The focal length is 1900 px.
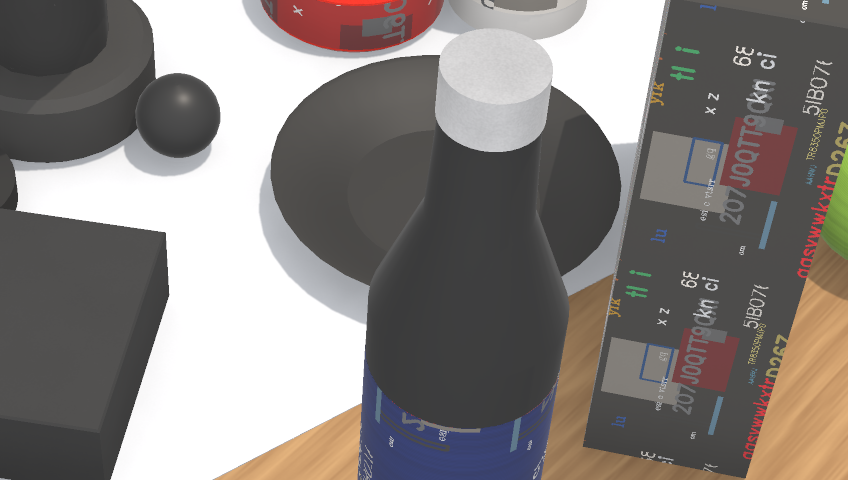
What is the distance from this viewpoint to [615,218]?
78.7cm

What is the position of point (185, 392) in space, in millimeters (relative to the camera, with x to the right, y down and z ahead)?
(-89, 57, 711)

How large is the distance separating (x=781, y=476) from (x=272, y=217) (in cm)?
22.8

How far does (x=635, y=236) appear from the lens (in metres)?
0.62

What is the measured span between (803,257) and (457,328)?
0.14m

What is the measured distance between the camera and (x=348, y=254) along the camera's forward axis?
0.74 m

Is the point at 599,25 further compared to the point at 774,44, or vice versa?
the point at 599,25

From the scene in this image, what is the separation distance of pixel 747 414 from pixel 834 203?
4.59 inches

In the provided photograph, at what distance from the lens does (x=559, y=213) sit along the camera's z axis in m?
0.78

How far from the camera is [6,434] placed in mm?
658

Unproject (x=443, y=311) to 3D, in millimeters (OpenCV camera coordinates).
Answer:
(5, 20, 537)

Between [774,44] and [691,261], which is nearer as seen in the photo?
[774,44]

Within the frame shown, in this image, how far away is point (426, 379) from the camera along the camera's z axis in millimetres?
550

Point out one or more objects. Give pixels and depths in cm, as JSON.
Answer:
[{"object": "bottle", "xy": [470, 285], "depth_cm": 53.2}]

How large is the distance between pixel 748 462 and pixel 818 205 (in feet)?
0.43

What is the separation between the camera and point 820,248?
783 millimetres

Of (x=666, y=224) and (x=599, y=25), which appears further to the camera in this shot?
(x=599, y=25)

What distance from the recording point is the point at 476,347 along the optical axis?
0.54 metres
